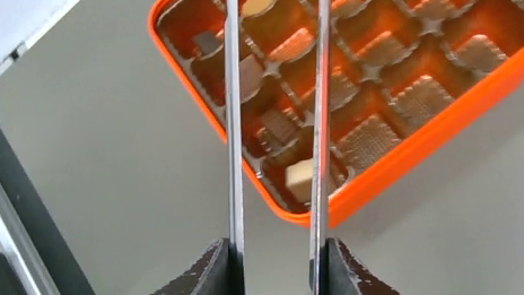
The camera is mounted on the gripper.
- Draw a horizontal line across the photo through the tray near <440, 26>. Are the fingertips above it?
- No.
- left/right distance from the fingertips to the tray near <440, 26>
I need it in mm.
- Centering the tool tip on the tray near <440, 26> calls for a sideways translation of 90 millimeters right.
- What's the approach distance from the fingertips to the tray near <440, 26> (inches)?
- The axial distance from the jaws to the tray near <440, 26> is 6.0 inches.
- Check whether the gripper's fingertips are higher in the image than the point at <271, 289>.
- Yes.
